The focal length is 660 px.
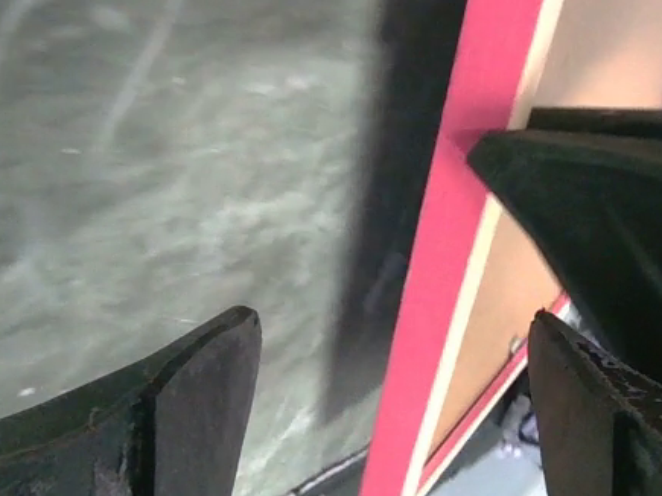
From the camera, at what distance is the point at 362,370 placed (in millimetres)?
323

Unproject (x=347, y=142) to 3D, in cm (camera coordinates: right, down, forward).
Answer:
(0.6, -3.6, 22.3)

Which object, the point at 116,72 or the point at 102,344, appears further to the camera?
the point at 102,344

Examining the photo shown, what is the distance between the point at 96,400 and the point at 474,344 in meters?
0.186

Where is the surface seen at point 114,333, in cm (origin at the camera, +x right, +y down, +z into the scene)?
(-6.0, 2.4, 19.3)

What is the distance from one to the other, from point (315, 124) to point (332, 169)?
2.2 centimetres

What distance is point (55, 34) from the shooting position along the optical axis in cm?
13.8

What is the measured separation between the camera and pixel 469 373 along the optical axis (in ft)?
0.885

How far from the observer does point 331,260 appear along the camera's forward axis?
25.4cm

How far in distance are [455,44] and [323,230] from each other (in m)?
0.084

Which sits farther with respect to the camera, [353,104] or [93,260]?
[353,104]

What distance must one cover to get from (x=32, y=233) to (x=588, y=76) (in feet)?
0.667

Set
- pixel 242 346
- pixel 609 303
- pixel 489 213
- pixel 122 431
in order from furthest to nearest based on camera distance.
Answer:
pixel 489 213 > pixel 609 303 > pixel 242 346 > pixel 122 431

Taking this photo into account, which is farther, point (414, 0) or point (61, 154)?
point (414, 0)

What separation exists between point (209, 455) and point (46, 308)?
0.075 m

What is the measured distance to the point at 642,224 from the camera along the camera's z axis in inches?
5.73

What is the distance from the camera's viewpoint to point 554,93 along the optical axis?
0.227 metres

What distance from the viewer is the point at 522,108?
16.8 centimetres

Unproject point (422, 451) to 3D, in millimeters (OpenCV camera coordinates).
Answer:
(34, 74, 238)

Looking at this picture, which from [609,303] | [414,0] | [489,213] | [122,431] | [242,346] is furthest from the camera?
[414,0]

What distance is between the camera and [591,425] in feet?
0.303

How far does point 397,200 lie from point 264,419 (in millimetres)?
106

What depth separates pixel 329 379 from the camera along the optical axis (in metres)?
0.302
